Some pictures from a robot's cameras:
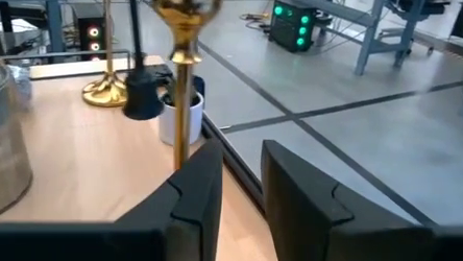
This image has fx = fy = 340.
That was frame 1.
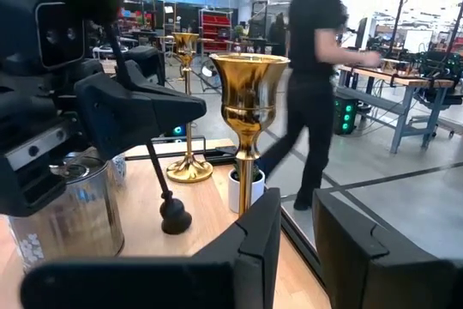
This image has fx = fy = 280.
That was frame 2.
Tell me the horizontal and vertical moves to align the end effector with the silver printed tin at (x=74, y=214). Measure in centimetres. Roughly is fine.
Left 16 cm / down 6 cm.

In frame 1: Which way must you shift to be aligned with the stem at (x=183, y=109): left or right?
Left.

